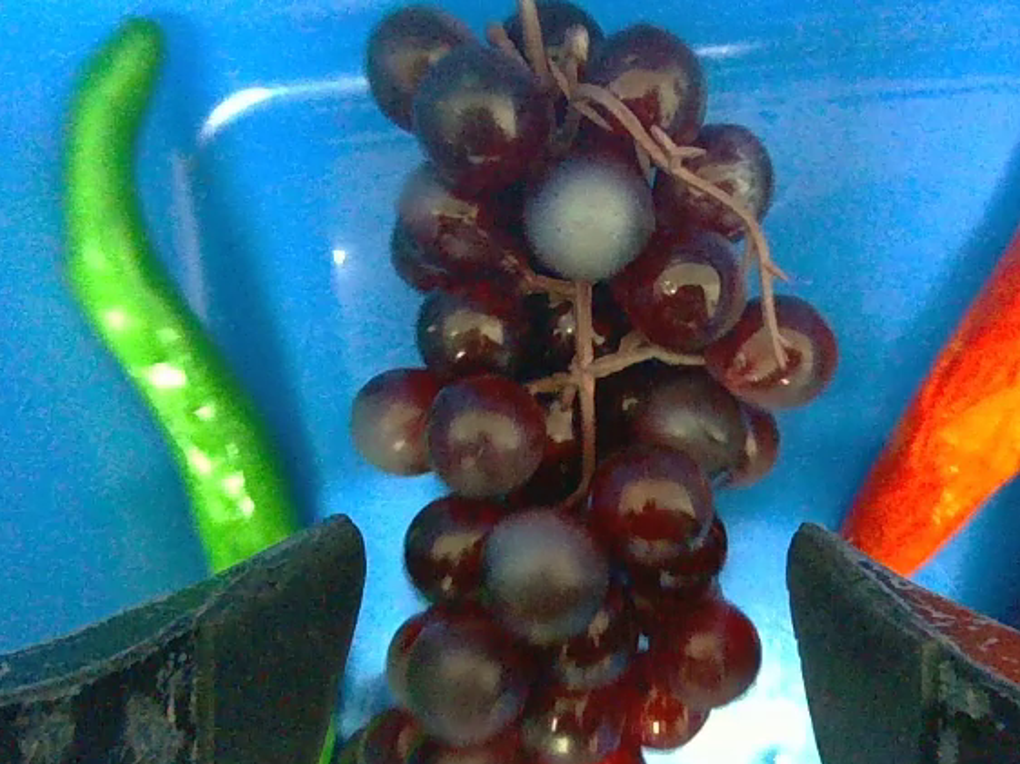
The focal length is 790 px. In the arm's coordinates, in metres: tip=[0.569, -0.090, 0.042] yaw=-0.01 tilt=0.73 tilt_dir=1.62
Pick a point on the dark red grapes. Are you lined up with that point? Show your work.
Dark red grapes: pixel (581, 456)
Going straight down, the gripper lands at: (572, 532)
Gap right in the image ≈ 0.004 m
Gap up in the image ≈ 0.018 m
Image right, in the arm's axes = (cos(yaw), sin(yaw)) = (cos(-0.01), sin(-0.01)) = (1.000, -0.010)
Image up, in the arm's axes = (-sin(yaw), cos(yaw)) = (0.010, 1.000)
Move = gap right × image right + gap up × image up = 0.004 × (1.000, -0.010) + 0.018 × (0.010, 1.000) = (0.004, 0.018) m
Target = tip + move = (0.569, -0.090) + (0.004, 0.018) = (0.573, -0.072) m
Distance to move = √(0.004² + 0.018²) = 0.018 m
Lined up (within 0.02 m)? 0.018 < 0.02, so yes
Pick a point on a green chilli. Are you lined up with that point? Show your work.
Green chilli: pixel (166, 345)
Going straight down, the gripper lands at: (572, 532)
Gap right in the image ≈ -0.079 m
Gap up in the image ≈ 0.034 m
Image right, in the arm's axes = (cos(yaw), sin(yaw)) = (cos(-0.01), sin(-0.01)) = (1.000, -0.010)
Image up, in the arm's axes = (-sin(yaw), cos(yaw)) = (0.010, 1.000)
Move = gap right × image right + gap up × image up = -0.079 × (1.000, -0.010) + 0.034 × (0.010, 1.000) = (-0.079, 0.035) m
Target = tip + move = (0.569, -0.090) + (-0.079, 0.035) = (0.490, -0.055) m
Distance to move = √((-0.079)² + 0.035²) = 0.086 m
Lined up (within 0.02 m)? 0.086 ≥ 0.02, so no
